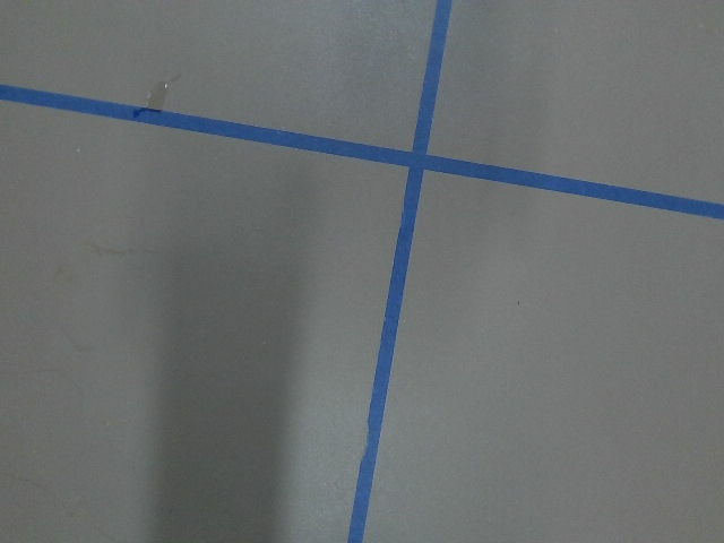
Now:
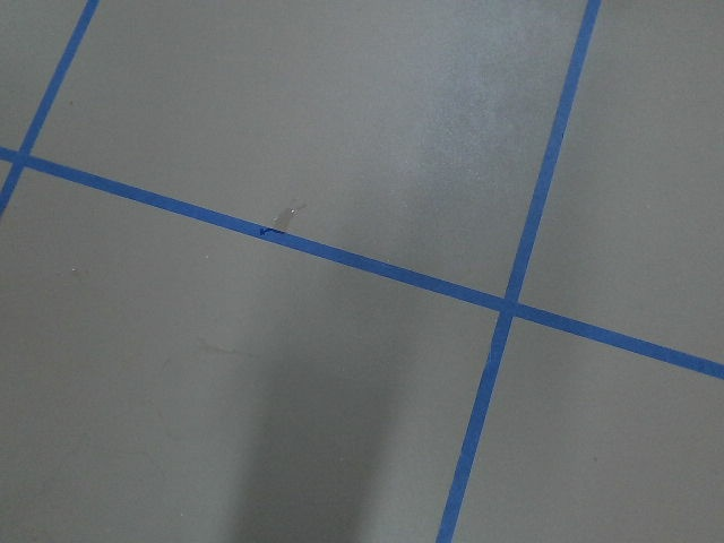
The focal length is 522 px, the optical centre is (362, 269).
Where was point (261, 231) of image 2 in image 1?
[135, 112]
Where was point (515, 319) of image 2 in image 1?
[426, 173]
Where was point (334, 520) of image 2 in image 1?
[265, 403]
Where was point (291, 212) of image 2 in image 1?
[164, 86]
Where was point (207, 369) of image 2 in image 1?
[103, 273]
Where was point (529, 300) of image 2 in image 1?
[439, 151]
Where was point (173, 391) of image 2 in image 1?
[70, 302]
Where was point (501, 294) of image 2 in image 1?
[409, 148]
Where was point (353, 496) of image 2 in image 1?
[281, 376]
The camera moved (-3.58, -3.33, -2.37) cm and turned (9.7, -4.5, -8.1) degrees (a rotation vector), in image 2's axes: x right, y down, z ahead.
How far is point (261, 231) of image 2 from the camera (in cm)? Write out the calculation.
In image 1: (135, 112)
Lens distortion: small
Corrected for the turn = (135, 112) rotated by (-9.7, 4.5, 8.1) degrees = (206, 182)
Shift in x = 206 - 261 = -55 px
Pixels from centre = 206 - 362 = -156 px
Depth = (focal length * move right - pixels from centre * move ahead) / shift = (522 * (-3.58) - (-156) * (-2.37)) / (-55) = (-1868.76 - 369.72) / (-55) = -2238.48 / (-55) = 40.7 cm
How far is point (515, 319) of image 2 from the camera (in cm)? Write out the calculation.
In image 1: (426, 173)
Lens distortion: small
Corrected for the turn = (426, 173) rotated by (-9.7, 4.5, 8.1) degrees = (473, 274)
Shift in y = 274 - 319 = -45 px
Pixels from centre = 274 - 269 = 5 px
Depth = (focal length * move down - pixels from centre * move ahead) / shift = (522 * (-3.33) - 5 * (-2.37)) / (-45) = (-1738.26 - (-11.85)) / (-45) = -1726.41 / (-45) = 38.4 cm
